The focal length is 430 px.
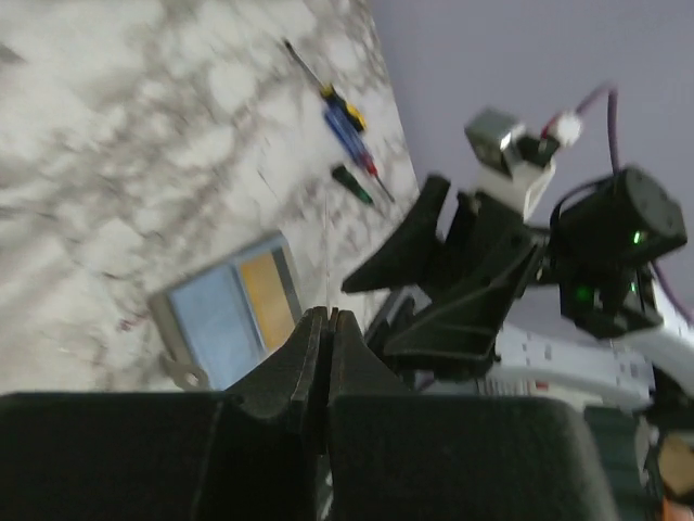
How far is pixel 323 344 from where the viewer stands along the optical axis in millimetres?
106

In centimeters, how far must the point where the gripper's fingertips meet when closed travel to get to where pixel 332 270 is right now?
36.7

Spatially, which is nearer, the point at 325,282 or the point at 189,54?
the point at 189,54

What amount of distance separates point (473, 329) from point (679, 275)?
2.056 ft

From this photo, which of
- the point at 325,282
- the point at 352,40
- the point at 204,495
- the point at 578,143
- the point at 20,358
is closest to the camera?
the point at 204,495

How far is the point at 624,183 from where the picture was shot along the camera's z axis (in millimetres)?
298

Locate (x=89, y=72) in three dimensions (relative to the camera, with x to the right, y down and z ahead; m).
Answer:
(-0.172, -0.127, 0.276)

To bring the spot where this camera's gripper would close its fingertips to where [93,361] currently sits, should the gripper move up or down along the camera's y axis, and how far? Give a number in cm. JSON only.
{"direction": "down", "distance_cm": 4.2}

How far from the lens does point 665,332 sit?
0.401 m

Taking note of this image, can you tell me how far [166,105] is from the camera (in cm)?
32.6

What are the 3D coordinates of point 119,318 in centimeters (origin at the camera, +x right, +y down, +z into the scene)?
(-15.5, 3.5, 28.3)

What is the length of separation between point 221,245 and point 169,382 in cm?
11.9

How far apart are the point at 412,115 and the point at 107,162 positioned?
0.564 metres

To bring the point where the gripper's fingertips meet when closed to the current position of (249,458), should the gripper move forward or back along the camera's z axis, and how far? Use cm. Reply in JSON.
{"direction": "back", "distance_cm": 10.4}

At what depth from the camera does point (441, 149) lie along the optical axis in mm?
750

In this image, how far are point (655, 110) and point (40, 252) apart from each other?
0.749 m

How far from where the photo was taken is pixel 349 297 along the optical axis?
0.548 meters

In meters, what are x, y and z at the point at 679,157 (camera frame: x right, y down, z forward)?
(0.487, -0.160, 0.622)

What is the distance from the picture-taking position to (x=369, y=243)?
60.4 cm

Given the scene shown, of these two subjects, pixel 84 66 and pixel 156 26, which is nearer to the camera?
pixel 84 66

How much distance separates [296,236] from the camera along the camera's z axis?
45.9cm

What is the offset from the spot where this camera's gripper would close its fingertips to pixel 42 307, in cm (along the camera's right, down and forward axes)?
(-17.1, 0.5, 9.4)

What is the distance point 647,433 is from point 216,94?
842 millimetres

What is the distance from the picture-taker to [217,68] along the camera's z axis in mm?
375

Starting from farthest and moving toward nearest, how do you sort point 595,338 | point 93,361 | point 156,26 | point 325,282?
1. point 325,282
2. point 595,338
3. point 156,26
4. point 93,361

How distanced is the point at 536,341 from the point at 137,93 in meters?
0.510

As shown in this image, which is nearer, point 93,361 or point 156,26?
point 93,361
